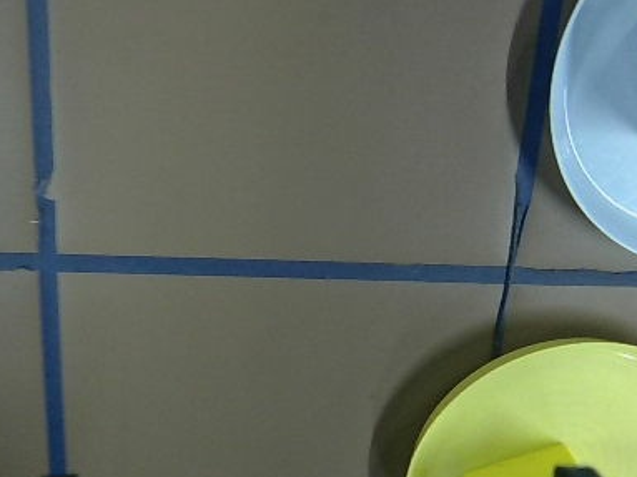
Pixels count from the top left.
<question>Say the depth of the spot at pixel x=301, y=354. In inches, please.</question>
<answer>16.7 inches</answer>
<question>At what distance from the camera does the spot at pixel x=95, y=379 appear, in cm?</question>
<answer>41.7 centimeters</answer>
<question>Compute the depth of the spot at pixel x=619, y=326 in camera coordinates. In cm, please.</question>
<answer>43.9 centimeters</answer>
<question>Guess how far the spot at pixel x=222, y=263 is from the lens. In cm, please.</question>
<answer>40.1 centimeters</answer>
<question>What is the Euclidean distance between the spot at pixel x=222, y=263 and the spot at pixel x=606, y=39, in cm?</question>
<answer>21.8 centimeters</answer>
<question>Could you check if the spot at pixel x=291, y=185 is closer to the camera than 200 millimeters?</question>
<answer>No</answer>
